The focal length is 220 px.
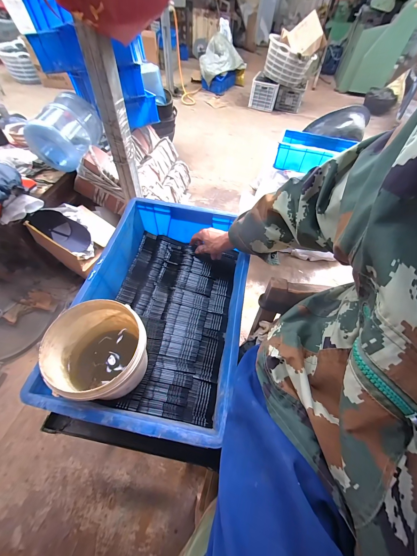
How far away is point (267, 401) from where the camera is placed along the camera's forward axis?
0.284m

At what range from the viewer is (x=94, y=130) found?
144.6 centimetres

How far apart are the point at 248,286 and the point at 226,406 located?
3.750 ft

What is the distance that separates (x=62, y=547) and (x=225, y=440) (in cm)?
104.9

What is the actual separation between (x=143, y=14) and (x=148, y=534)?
5.895 feet

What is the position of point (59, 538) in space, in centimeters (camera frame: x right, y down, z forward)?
(-53.3, 93.3, 78.4)

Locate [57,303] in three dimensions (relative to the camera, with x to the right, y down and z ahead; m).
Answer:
(-0.886, 0.148, 1.287)

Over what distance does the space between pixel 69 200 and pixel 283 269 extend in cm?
150.1

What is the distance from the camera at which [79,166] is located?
1.307 metres

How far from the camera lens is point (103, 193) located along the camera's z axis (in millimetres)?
1406

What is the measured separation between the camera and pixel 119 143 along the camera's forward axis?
101.2cm

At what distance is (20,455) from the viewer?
0.884 m

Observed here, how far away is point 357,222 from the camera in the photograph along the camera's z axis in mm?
184

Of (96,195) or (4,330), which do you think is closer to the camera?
(4,330)

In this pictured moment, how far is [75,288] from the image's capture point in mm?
1371

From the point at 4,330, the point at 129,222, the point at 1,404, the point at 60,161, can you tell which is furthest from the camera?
the point at 60,161

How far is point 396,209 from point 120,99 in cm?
114.9

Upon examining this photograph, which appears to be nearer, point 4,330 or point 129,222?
point 129,222

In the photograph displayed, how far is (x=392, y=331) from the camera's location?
145mm

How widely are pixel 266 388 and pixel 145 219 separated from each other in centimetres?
56.0

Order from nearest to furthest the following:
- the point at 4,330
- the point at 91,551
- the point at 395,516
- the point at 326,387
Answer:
the point at 395,516, the point at 326,387, the point at 91,551, the point at 4,330

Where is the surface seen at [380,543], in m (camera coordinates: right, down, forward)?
(0.120, 0.186, 0.153)

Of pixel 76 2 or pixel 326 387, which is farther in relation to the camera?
pixel 76 2
